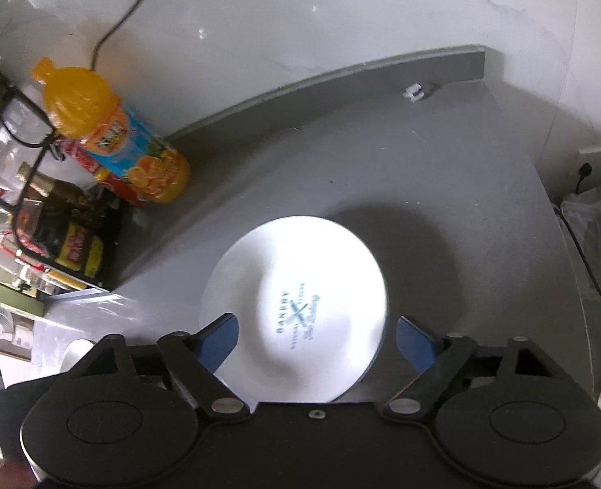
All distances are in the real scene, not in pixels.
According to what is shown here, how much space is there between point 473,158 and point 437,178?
1.95 inches

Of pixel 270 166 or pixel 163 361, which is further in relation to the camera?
pixel 270 166

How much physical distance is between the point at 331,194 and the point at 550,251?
0.233 meters

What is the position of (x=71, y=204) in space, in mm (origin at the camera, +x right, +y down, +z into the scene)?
(-376, -65, 388)

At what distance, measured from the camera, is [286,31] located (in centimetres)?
28.2

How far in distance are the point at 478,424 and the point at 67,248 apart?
1.631ft

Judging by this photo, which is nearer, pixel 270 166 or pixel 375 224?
pixel 375 224

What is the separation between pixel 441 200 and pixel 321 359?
0.186m

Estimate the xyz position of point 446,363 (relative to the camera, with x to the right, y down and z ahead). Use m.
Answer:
(0.040, 0.033, 0.071)

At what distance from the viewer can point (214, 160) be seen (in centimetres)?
42.5

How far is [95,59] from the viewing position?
0.879 feet

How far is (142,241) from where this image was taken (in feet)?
1.388

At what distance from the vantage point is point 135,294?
38.4cm

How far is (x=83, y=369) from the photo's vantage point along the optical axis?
0.065 metres

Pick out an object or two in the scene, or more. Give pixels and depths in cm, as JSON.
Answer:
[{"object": "orange bottle", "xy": [118, 137], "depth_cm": 30.6}]

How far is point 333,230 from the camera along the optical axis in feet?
0.857

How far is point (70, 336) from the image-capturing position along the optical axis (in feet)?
1.404

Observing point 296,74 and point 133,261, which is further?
point 133,261
